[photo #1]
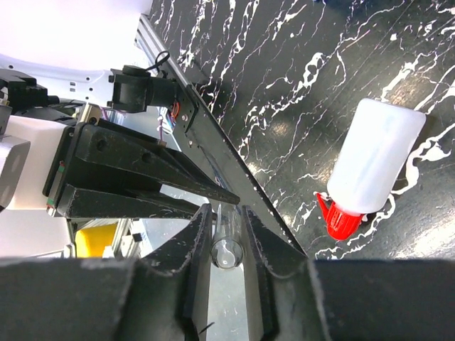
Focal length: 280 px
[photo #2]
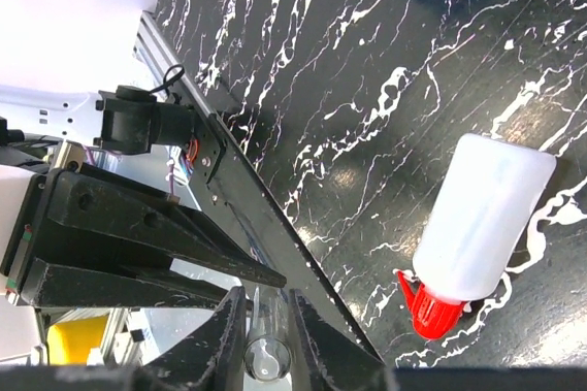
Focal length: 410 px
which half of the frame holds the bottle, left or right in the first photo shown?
right
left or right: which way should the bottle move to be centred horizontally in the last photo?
left
